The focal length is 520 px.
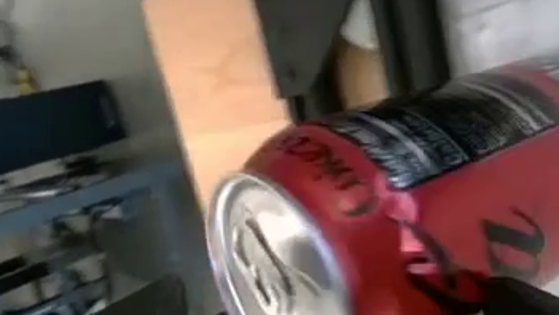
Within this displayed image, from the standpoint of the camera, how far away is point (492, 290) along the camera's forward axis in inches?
3.94

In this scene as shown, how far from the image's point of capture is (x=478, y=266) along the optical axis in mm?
107

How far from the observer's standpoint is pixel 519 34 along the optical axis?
0.603 feet

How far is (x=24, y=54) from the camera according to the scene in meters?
2.307

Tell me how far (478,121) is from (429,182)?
0.029 m

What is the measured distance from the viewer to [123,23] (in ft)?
5.642

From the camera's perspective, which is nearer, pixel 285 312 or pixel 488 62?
pixel 285 312

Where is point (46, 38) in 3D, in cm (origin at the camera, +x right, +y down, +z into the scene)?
(-93.7, -47.4, 212.0)

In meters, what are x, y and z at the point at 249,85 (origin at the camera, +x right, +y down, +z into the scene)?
(-0.016, -0.038, 0.283)

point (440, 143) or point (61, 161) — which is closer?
point (440, 143)

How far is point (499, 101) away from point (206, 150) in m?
0.215

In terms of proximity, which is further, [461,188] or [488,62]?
[488,62]

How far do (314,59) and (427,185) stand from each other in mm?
123

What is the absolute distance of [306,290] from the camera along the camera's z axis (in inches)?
4.17

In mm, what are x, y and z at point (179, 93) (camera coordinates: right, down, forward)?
(-63, -40, 330)

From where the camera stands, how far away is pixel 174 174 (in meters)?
1.618

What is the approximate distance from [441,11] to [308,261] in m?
0.132

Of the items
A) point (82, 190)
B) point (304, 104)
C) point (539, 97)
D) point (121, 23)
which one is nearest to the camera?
point (539, 97)

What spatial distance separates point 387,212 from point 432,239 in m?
0.011

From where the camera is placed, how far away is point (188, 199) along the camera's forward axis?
5.516ft

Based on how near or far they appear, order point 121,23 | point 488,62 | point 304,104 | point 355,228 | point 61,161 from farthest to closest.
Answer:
point 61,161 → point 121,23 → point 304,104 → point 488,62 → point 355,228

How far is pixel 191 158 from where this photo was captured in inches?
13.34
